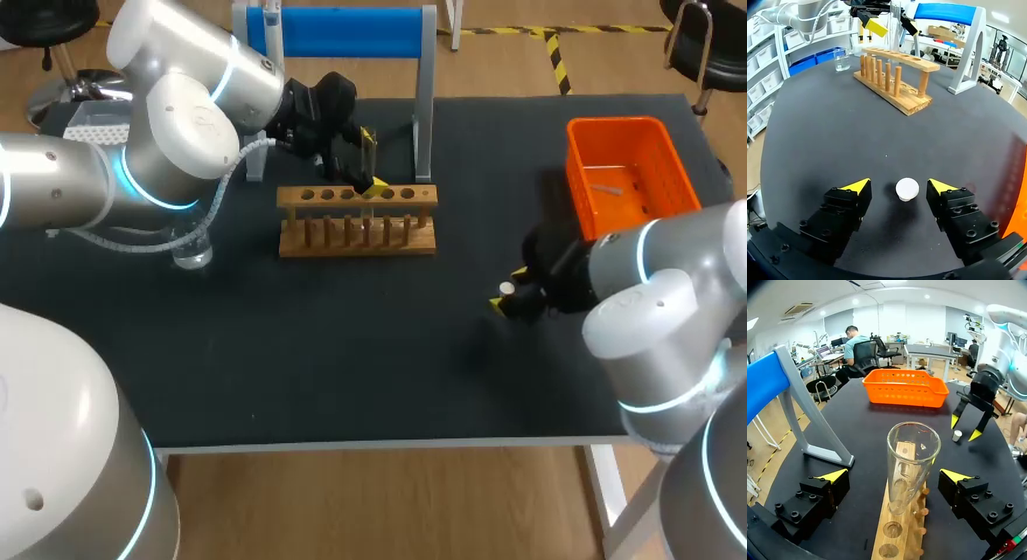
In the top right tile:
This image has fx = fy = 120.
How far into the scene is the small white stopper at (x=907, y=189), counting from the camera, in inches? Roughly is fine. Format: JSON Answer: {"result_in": 4}
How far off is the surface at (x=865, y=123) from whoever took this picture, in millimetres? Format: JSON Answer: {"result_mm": 202}
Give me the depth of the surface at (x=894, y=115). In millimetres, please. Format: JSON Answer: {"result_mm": 212}
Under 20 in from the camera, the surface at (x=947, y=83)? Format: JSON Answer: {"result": true}
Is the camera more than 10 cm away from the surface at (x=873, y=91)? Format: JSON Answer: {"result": true}
